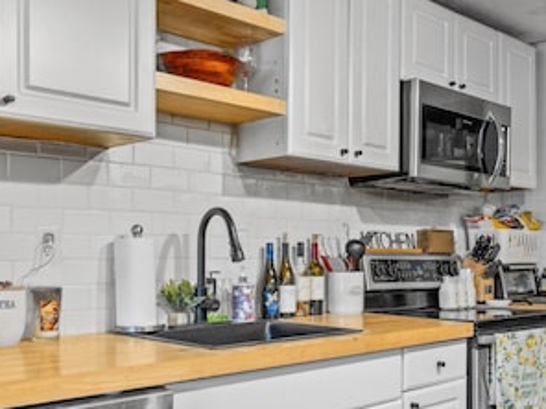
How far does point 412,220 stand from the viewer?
344 cm

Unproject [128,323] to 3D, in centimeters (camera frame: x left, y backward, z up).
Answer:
(48, -223, -40)

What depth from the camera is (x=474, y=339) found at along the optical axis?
2497mm

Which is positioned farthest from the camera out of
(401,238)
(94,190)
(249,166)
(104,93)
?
(401,238)

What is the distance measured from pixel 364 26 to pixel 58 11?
131cm

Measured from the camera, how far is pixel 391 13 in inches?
114

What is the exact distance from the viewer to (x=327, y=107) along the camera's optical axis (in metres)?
2.63

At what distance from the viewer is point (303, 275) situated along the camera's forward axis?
2.78m

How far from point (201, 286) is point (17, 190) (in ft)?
2.26

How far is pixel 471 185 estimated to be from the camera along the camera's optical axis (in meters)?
3.20

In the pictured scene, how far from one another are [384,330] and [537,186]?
203 centimetres

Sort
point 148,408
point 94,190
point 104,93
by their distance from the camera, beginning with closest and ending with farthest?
point 148,408 < point 104,93 < point 94,190

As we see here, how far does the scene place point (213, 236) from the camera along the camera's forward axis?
8.56 feet

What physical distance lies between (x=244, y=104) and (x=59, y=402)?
125cm

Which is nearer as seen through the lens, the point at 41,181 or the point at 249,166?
the point at 41,181

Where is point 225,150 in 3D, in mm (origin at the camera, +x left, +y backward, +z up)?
(180, -2693, 211)

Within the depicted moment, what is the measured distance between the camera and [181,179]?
100 inches

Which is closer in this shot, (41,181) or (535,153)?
(41,181)

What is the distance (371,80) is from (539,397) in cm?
152

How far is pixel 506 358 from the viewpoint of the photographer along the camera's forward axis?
256 centimetres

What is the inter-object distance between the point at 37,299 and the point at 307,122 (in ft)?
3.73

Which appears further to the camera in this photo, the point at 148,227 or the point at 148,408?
the point at 148,227

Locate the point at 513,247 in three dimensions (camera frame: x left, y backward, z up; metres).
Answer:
(-1.34, -3.59, -0.24)
